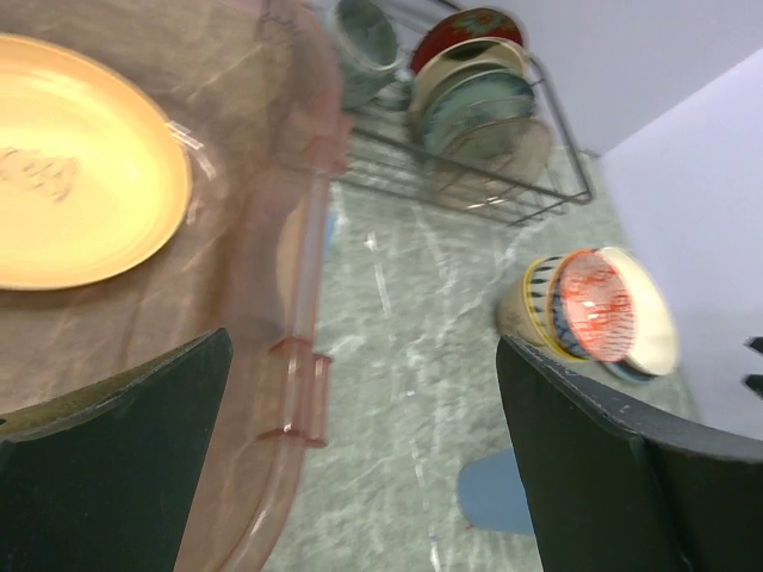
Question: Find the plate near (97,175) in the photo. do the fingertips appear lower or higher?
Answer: Lower.

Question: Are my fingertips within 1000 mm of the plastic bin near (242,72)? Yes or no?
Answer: Yes.

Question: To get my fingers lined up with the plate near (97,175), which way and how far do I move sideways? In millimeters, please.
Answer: Left 212 mm.

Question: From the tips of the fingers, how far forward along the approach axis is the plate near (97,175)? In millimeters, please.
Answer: 206 mm.

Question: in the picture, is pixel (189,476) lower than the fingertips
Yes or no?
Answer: Yes.

